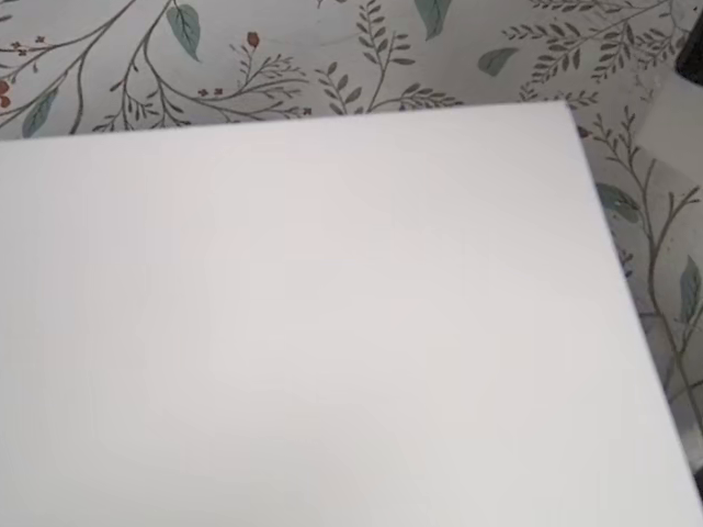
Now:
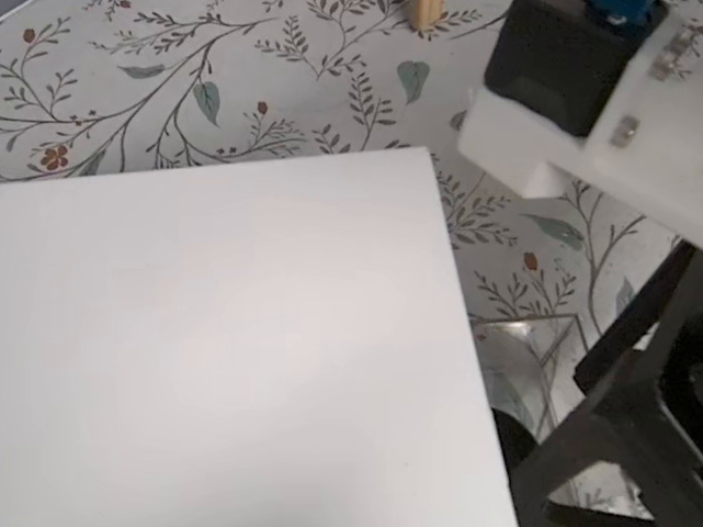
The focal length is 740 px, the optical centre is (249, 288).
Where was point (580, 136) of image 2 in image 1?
moved
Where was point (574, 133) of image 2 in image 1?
moved
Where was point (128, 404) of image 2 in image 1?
[140, 521]
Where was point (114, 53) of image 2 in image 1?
out of view
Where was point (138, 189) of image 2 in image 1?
[138, 157]
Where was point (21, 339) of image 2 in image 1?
out of view
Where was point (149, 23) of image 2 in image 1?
out of view
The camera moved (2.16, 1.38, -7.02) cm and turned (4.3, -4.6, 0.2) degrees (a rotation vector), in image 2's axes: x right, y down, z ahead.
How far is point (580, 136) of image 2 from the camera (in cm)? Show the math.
Same point in image 1: it moved, so can't triangulate
Depth ≈ 18.0 cm
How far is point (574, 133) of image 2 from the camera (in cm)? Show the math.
Same point in image 1: it moved, so can't triangulate
Depth ≈ 18.0 cm
